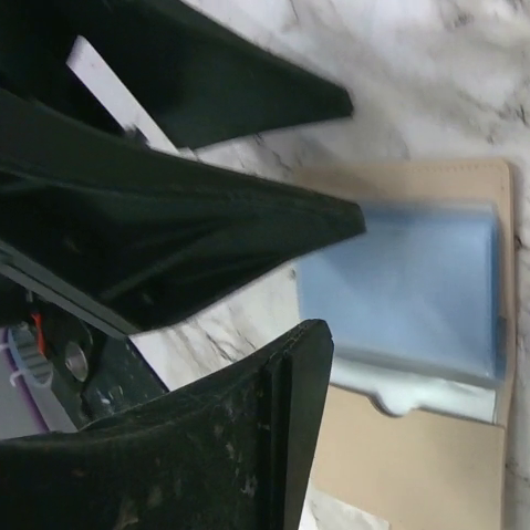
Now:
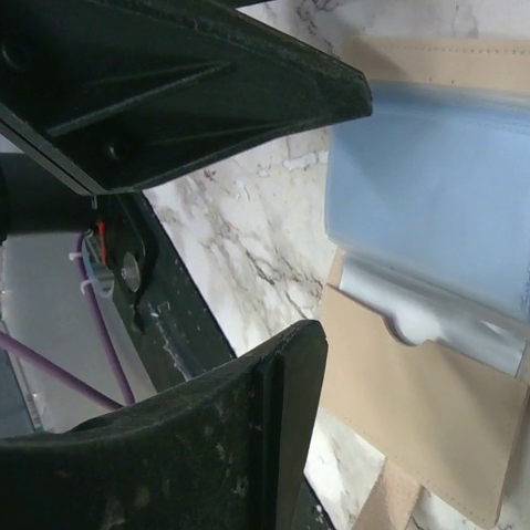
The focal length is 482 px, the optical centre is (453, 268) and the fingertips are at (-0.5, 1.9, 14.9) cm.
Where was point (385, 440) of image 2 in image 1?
[385, 507]
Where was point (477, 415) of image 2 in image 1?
[466, 464]
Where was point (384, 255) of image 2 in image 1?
[362, 344]
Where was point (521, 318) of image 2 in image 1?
[487, 375]
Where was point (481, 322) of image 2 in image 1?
[455, 384]
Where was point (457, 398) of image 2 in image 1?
[445, 453]
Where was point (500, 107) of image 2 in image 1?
[440, 212]
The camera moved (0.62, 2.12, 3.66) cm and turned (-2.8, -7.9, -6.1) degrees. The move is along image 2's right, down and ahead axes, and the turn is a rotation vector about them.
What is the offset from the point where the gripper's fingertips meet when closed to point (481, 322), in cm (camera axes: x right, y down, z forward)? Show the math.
In image 1: (455, 384)
Lens distortion: small
Without the rotation = (455, 384) rotated by (2.8, 7.9, 6.1) degrees = (510, 363)
Parallax in y = 363 - 322 = 41 px
Pixels from centre = 363 - 268 = 95 px
Depth = (focal length * move down - pixels from centre * move ahead) / parallax = (482 * 2.12 - 95 * 3.66) / 41 = (1021.84 - 347.7) / 41 = 674.14 / 41 = 16.4 cm
Right of the camera = (x - centre x) * depth / focal length = (481 - 453) * 16.4 / 482 = 1.0 cm
Down from the camera = (y - centre y) * depth / focal length = (322 - 268) * 16.4 / 482 = 1.8 cm
From the fingertips = (right, down, depth) - fingertips = (1.0, 1.8, 16.4) - (-0.5, 1.9, 14.9) = (1.5, -0.1, 1.5) cm
Is that point where the fingertips would close? maybe
